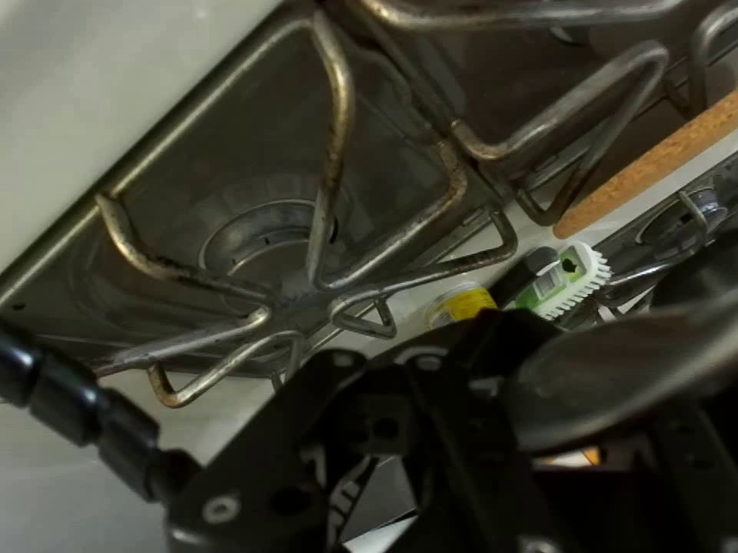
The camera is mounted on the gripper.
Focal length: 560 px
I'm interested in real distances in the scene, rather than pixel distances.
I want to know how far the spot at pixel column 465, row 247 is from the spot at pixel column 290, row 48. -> around 8.3 inches
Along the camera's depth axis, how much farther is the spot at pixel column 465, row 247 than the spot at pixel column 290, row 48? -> around 7.0 inches
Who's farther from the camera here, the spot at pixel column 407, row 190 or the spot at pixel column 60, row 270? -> the spot at pixel column 407, row 190
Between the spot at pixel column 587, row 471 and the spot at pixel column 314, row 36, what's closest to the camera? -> the spot at pixel column 587, row 471
